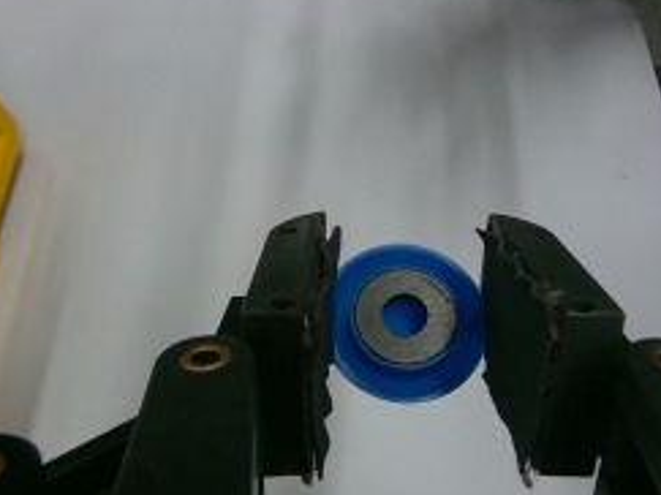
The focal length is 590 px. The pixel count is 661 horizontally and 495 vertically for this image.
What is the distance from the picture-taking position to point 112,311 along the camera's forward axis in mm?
304

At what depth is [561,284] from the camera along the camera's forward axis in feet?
0.24

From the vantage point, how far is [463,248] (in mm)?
296

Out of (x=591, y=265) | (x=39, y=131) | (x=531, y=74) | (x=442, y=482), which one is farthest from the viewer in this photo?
(x=39, y=131)

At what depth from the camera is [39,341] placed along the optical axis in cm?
30.1

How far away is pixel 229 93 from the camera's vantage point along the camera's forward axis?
36.1cm

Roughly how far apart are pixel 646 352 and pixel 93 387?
0.27 m

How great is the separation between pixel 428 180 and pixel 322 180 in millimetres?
58

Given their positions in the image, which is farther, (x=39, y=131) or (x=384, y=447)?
(x=39, y=131)

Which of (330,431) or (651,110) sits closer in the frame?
(330,431)

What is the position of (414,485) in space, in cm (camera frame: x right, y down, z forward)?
(3.6, 10.1, 24.9)

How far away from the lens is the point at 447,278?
0.09 metres

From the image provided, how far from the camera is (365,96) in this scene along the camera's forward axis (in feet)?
1.14

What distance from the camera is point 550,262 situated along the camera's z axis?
0.262 feet

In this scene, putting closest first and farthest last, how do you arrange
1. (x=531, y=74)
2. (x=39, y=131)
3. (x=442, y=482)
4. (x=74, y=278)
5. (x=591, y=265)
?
(x=442, y=482) < (x=591, y=265) < (x=74, y=278) < (x=531, y=74) < (x=39, y=131)

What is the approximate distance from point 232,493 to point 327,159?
0.29m

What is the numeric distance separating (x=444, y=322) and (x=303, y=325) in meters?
0.02

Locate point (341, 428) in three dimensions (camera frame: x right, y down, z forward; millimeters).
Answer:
(5, 80, 263)

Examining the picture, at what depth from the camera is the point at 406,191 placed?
1.034ft

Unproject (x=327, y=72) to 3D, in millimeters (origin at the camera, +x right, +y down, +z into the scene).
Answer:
(-1, -107, 360)

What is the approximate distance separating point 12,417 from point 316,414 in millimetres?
260

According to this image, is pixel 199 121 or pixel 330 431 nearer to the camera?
pixel 330 431

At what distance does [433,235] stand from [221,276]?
0.11m
